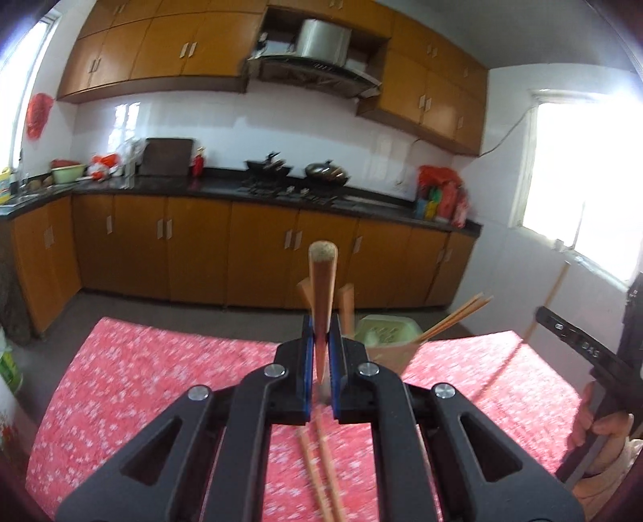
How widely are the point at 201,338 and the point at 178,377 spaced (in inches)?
4.20

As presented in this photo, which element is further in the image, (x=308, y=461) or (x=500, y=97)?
(x=500, y=97)

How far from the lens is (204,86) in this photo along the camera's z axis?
1264mm

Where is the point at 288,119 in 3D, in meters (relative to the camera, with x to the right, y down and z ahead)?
(-0.239, -1.071, 1.629)

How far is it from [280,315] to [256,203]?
2.459ft

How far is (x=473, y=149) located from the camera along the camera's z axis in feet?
5.592

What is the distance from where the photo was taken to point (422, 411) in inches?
2.54

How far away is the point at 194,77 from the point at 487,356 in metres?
1.957

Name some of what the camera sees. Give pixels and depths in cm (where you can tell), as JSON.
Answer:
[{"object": "red floral tablecloth", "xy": [140, 381], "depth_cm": 28.6}, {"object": "pale perforated utensil holder", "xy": [387, 336], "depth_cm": 37.5}, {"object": "wooden chopstick", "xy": [321, 286]}]

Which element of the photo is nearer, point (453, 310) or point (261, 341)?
point (261, 341)

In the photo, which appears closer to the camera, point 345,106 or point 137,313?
point 137,313

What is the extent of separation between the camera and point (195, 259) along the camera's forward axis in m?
1.314

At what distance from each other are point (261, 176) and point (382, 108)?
37.19 inches

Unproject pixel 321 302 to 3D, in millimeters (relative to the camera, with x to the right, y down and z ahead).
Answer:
(0, 15, 92)

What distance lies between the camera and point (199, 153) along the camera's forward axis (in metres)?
1.508

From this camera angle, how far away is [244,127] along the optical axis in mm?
1569

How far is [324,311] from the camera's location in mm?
96

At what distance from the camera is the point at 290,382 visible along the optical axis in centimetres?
7.5
